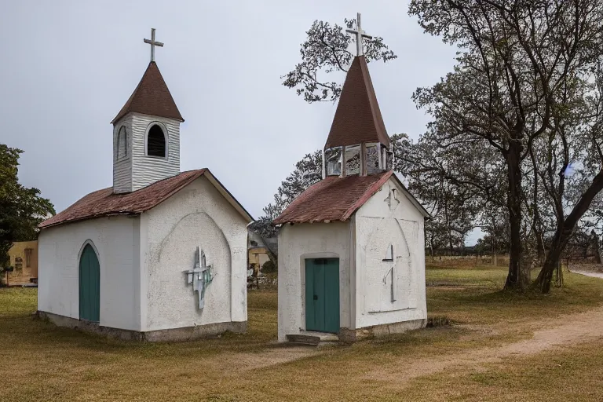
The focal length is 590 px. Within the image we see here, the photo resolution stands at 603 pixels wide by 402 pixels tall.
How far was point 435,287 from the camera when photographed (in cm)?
3209

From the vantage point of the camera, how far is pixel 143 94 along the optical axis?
1850cm

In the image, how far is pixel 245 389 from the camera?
9.46 meters

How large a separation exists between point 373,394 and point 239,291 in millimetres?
8188

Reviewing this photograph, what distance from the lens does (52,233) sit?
2009 centimetres

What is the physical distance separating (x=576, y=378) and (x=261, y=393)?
5309mm

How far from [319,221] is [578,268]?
41448 millimetres

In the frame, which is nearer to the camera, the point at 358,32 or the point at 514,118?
the point at 358,32

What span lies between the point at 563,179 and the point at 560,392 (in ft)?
68.5

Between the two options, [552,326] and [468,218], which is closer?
[552,326]

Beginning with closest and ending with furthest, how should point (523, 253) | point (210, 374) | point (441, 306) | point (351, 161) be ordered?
point (210, 374) < point (351, 161) < point (441, 306) < point (523, 253)

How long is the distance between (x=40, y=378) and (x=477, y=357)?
838 centimetres

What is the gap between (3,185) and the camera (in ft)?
118

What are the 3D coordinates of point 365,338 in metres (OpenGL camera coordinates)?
(1.53, -3.30, -14.25)

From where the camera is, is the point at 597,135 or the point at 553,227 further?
the point at 553,227

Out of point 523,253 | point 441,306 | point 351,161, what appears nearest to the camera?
point 351,161

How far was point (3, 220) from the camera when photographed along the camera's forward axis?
121ft

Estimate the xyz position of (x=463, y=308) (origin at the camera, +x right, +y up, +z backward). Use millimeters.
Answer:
(6041, -4023, -22156)

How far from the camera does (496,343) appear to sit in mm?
13883

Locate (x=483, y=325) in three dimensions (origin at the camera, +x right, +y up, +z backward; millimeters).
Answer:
(5306, -3633, -17359)

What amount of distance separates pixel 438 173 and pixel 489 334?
518 inches

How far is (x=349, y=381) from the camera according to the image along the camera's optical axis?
32.9ft

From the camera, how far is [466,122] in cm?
2534
